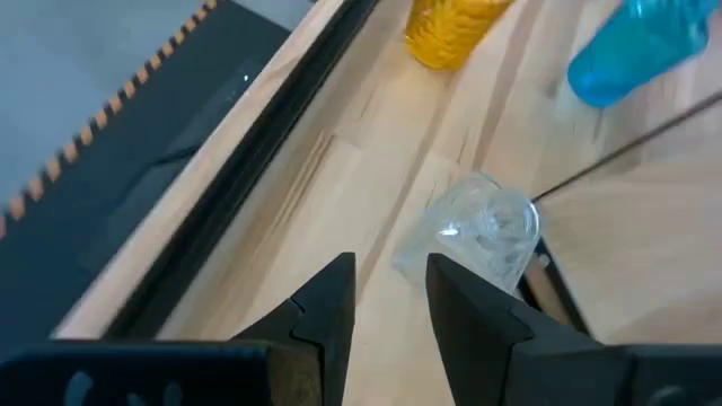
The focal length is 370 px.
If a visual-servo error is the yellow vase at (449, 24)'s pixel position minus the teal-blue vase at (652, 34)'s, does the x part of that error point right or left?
Left
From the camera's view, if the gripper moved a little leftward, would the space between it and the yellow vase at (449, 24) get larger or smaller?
Larger
